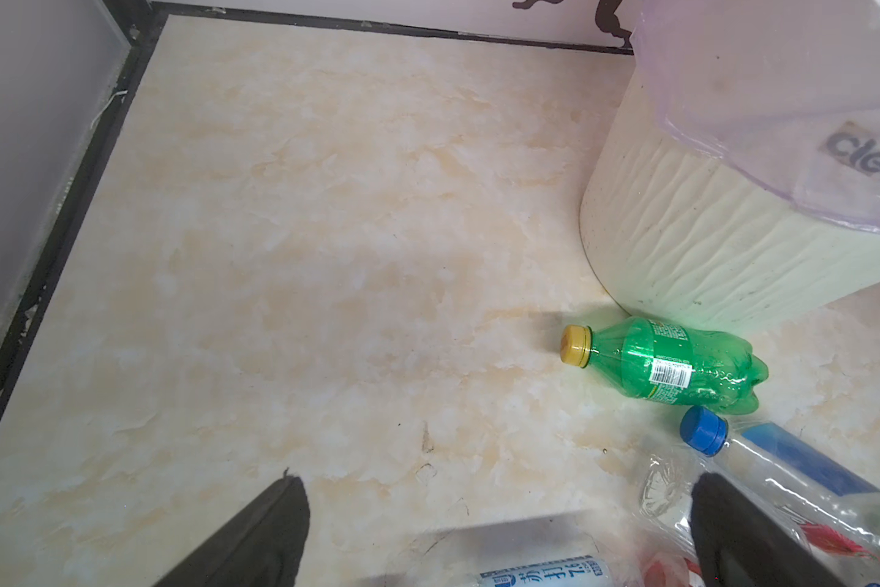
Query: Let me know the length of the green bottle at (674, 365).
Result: 0.165 m
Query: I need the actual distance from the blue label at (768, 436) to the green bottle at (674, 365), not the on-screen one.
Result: 0.102 m
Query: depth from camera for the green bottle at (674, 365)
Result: 0.310 m
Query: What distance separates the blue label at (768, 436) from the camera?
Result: 0.329 m
